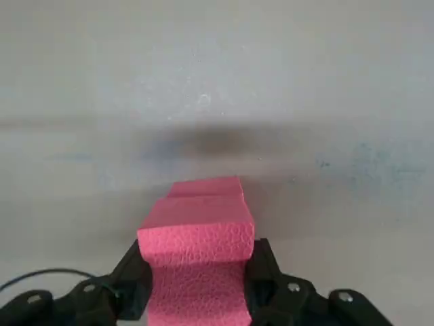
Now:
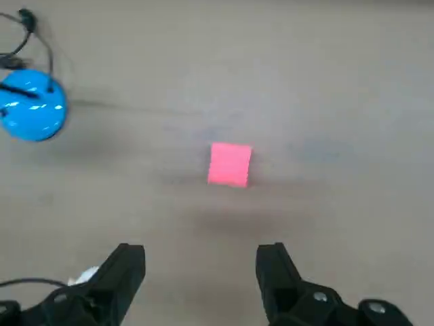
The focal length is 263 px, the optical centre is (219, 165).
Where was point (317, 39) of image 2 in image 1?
out of view
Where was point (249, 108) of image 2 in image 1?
[234, 96]
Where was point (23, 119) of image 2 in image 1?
out of view
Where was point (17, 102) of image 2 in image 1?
out of view
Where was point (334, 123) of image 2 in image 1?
[414, 107]
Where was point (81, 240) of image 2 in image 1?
out of view
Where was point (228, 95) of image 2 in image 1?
[185, 74]
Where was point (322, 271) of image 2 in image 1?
out of view
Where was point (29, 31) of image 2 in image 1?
out of view
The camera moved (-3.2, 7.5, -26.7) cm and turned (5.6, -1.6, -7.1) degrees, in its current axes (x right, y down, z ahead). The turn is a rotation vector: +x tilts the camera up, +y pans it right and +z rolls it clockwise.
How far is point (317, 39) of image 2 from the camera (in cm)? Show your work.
Same point in image 1: out of view, so can't triangulate
Estimated depth ≈ 49.4 cm
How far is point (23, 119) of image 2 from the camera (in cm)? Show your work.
Same point in image 1: out of view, so can't triangulate
Estimated depth ≈ 49.7 cm
